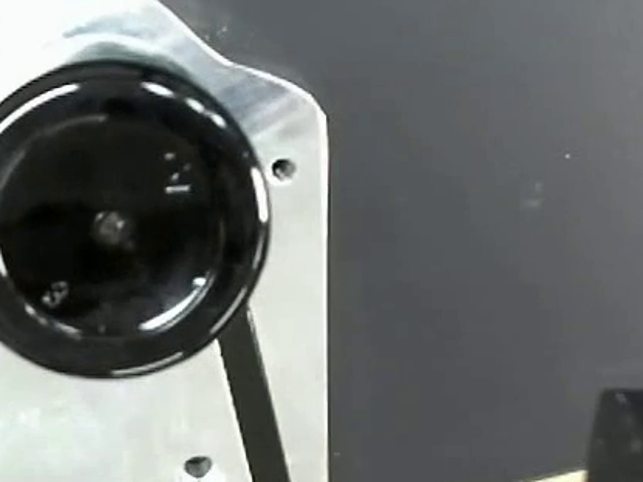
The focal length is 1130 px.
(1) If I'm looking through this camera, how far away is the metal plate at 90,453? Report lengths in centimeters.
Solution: 36 centimeters
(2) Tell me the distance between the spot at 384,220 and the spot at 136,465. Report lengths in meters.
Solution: 0.11 meters
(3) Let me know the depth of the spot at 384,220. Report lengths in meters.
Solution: 0.37 meters
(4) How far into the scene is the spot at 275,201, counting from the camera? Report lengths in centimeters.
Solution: 35 centimeters
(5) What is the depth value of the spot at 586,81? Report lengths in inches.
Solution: 15 inches
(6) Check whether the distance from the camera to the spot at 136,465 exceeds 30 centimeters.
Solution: yep
